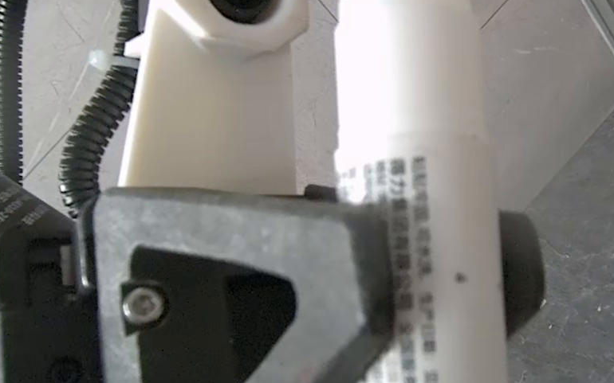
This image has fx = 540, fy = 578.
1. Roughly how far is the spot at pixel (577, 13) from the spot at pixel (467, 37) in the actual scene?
It comes to 0.731 metres.
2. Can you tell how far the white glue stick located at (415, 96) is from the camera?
The camera is 0.073 metres from the white glue stick located at (415, 96).
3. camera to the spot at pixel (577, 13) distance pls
The camera is 0.684 metres from the spot at pixel (577, 13).
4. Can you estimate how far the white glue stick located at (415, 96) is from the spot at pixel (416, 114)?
I get 0.002 metres.
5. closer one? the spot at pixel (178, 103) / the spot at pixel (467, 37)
The spot at pixel (467, 37) is in front.
